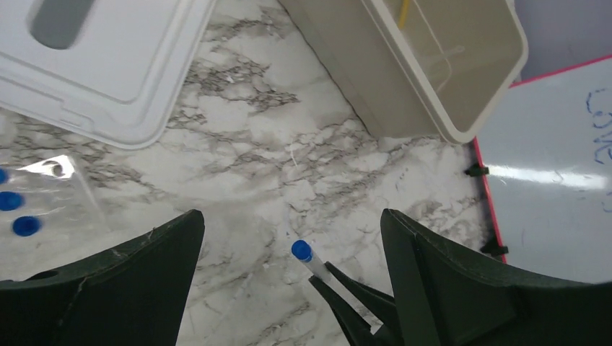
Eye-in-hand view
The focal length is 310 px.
Are my finger tips less than 40cm off from the lid seen at [96, 86]? Yes or no?
yes
